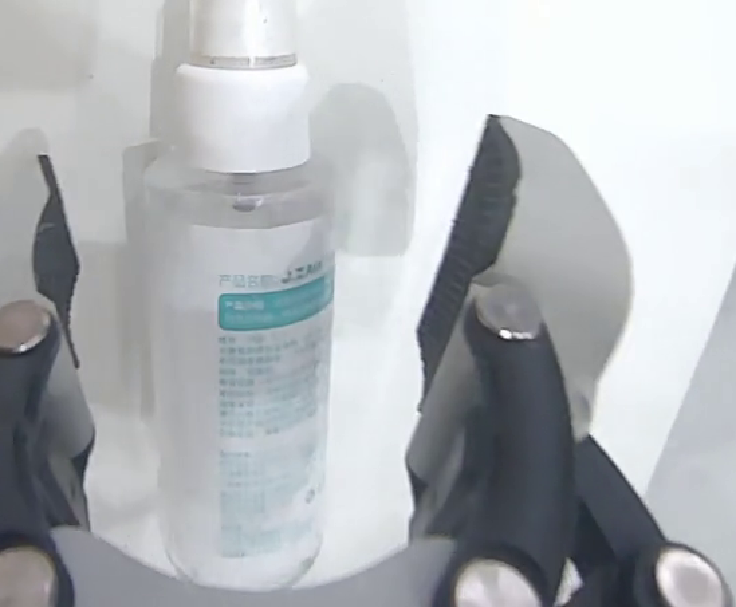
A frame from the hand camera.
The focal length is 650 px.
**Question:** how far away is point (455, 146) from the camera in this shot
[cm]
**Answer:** 15.1 centimetres

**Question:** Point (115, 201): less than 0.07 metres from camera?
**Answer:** no

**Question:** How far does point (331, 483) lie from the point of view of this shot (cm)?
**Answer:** 19.4 centimetres

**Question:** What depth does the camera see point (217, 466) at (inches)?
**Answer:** 5.3 inches

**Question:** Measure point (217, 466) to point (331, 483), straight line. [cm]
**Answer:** 6.5 centimetres

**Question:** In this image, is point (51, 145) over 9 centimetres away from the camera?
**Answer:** yes

